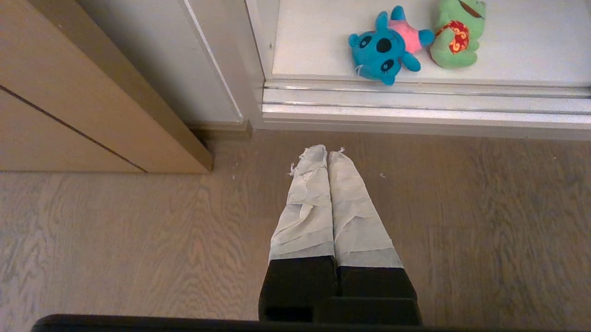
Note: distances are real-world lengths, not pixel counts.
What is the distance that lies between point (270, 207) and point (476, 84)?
1.905 ft

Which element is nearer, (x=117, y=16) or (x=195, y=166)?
(x=117, y=16)

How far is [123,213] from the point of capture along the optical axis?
2.402 feet

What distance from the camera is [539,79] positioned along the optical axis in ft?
2.32

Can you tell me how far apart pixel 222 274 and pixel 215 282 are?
2.3 centimetres

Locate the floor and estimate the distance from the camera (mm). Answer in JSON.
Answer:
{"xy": [138, 240], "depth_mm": 708}

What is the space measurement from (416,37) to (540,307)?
2.118ft

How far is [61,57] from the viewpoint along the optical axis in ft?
1.06

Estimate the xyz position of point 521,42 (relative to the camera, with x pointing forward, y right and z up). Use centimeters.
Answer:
(73.8, 56.6, 31.3)

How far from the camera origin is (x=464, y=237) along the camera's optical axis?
67.6cm

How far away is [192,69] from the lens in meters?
0.53

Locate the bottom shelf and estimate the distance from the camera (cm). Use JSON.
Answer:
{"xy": [530, 46], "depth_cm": 73.4}

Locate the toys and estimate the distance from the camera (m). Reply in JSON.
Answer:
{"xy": [386, 48], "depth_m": 0.656}

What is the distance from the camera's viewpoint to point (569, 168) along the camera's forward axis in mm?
718

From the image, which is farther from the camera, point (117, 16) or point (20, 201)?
point (20, 201)

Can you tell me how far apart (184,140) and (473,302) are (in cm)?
68.5

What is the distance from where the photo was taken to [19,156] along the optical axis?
0.66m

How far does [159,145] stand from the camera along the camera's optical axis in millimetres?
558

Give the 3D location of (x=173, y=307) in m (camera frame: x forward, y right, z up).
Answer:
(0.655, -0.265, -0.307)
